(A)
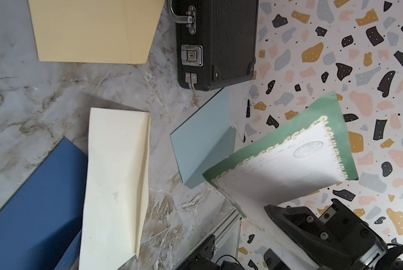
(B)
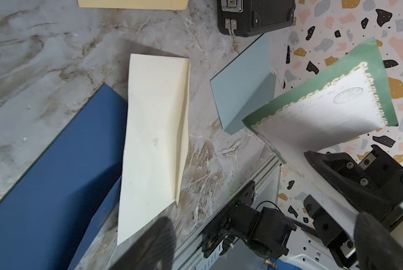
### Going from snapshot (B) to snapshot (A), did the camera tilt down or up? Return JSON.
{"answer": "up"}

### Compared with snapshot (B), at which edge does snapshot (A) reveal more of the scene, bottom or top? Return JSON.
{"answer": "top"}

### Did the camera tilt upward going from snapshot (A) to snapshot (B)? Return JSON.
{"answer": "no"}

